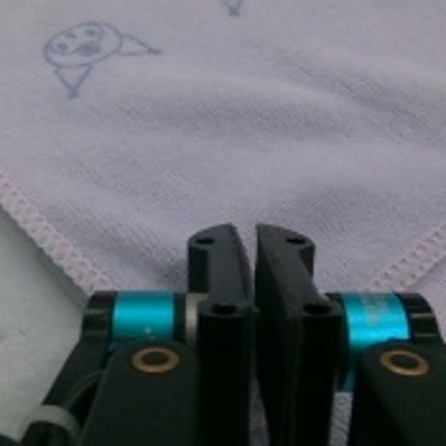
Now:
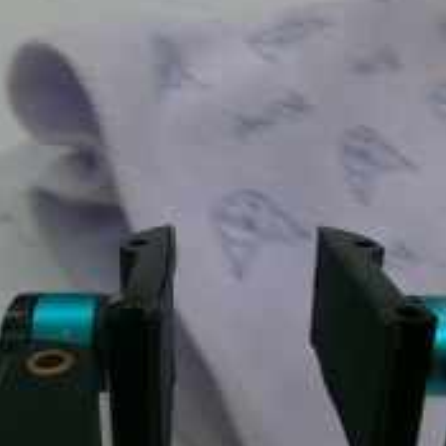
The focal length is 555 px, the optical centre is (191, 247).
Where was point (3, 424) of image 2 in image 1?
on the gripper
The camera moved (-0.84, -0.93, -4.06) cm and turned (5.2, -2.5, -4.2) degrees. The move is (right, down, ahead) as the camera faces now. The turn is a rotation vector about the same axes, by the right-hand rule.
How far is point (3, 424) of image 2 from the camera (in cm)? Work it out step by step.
In image 1: it moves with the camera, so can't triangulate
Depth ≈ 5.9 cm
